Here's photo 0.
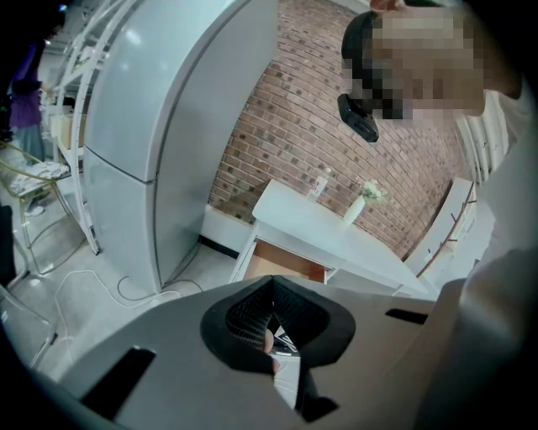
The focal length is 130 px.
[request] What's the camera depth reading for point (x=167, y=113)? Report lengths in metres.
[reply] 0.204 m.
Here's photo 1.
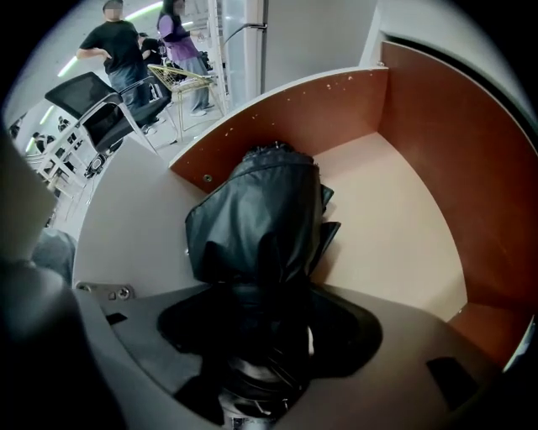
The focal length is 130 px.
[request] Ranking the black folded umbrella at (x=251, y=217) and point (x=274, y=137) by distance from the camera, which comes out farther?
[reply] Point (x=274, y=137).
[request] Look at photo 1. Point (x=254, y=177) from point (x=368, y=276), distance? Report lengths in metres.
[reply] 0.130 m.
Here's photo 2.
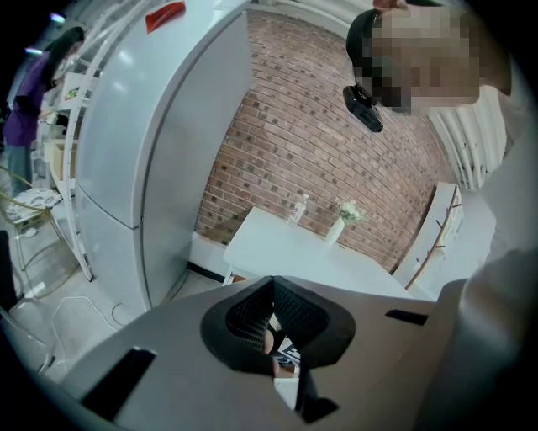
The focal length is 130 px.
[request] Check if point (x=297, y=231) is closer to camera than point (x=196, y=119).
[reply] No.
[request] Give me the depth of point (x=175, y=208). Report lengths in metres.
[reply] 0.498 m.
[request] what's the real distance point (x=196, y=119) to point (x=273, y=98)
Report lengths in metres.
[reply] 0.578 m.
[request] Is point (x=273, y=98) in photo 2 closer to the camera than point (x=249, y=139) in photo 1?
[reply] No.
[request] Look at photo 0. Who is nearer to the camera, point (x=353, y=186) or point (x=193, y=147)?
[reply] Point (x=193, y=147).
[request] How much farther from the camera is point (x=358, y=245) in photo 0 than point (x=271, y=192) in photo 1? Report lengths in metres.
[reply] 0.405 m.
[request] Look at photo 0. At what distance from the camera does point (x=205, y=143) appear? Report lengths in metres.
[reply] 0.456 m.
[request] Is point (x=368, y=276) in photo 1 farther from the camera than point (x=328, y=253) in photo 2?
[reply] No.
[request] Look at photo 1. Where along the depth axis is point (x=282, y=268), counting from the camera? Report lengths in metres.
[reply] 0.071 m.
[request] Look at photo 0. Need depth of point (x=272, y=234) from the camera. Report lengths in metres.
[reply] 0.345 m.
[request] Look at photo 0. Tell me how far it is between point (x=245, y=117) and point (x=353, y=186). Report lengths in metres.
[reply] 0.846 m.
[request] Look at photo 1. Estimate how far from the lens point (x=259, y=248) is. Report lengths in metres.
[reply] 0.069 m.
